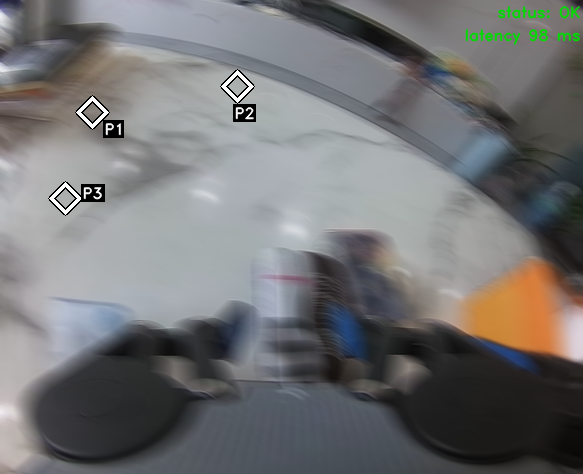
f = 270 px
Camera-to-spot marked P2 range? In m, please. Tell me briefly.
I'd say 0.338 m.
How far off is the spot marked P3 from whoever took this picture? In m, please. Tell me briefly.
About 0.172 m from the camera.
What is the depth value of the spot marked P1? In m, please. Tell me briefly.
0.225 m from the camera.
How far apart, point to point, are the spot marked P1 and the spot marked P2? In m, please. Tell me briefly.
roughly 0.206 m
